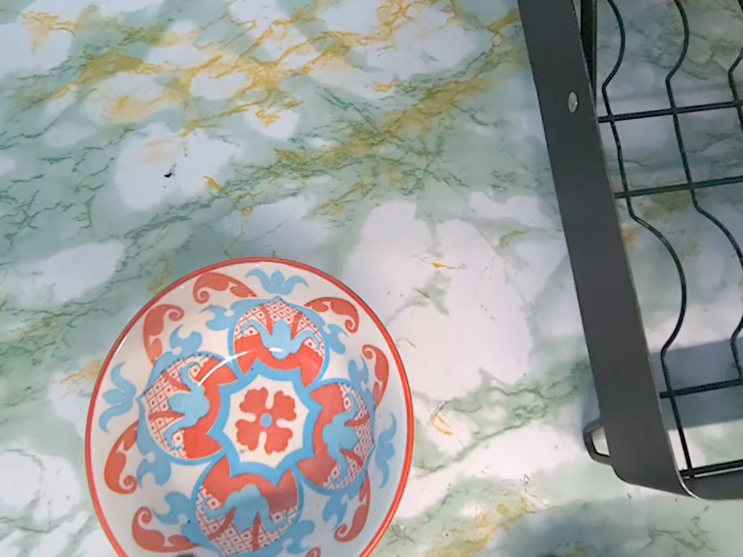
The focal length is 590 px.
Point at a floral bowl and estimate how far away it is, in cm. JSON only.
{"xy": [249, 414], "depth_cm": 27.4}
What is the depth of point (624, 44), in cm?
32.9
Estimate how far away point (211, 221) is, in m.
0.300
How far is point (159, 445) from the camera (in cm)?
25.6
